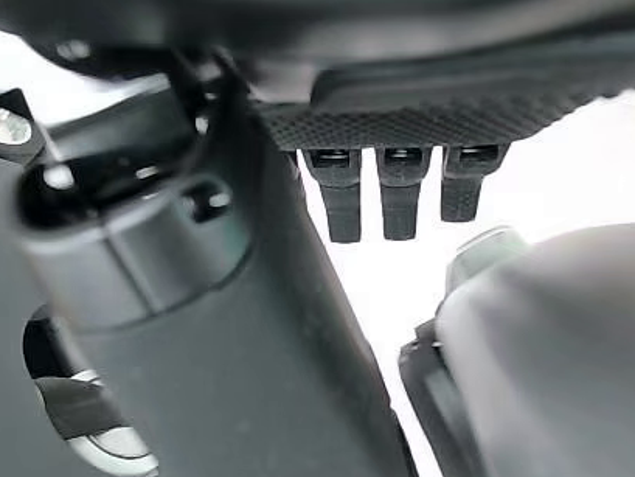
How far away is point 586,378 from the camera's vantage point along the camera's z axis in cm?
9.4

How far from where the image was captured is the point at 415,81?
0.206ft

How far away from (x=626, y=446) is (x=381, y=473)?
1.73 inches

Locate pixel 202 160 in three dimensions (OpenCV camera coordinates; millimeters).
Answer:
(-14, -9, 58)

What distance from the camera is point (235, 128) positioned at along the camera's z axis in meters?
0.063

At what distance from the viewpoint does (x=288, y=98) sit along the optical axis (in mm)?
70

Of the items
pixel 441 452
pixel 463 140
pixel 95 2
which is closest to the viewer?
pixel 95 2

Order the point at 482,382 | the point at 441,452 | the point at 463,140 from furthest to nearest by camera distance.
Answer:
the point at 441,452, the point at 482,382, the point at 463,140

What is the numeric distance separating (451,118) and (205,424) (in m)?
0.060

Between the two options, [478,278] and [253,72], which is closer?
[253,72]

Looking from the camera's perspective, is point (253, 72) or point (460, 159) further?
point (460, 159)

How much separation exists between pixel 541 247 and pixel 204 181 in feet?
0.352

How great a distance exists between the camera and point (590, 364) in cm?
9.5

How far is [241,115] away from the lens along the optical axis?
0.065m

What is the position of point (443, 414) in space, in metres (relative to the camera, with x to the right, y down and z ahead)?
(0.050, 0.070, 0.181)

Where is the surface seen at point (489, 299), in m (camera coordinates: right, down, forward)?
(0.048, 0.017, 0.129)

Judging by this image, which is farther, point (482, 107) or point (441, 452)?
point (441, 452)

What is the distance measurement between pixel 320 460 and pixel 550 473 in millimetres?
47

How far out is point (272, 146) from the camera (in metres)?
0.069

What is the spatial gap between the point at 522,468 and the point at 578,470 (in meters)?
0.014

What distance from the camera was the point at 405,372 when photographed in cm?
18.3

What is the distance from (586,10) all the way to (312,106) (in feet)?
0.118

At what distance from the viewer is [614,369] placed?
92 mm
